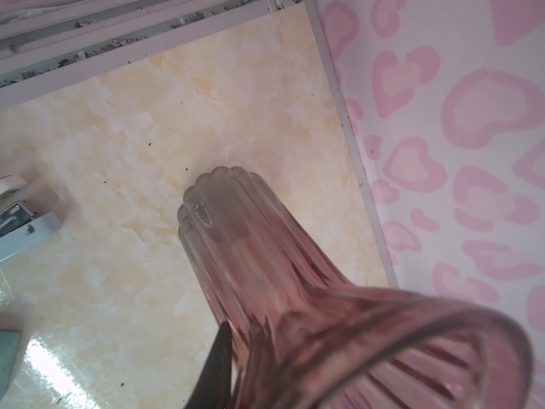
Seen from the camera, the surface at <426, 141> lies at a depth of 297 mm.
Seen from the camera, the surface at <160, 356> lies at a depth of 238 mm.
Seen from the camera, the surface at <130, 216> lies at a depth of 211 mm.
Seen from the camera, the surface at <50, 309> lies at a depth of 184 mm.
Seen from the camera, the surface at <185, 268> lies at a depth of 242 mm.
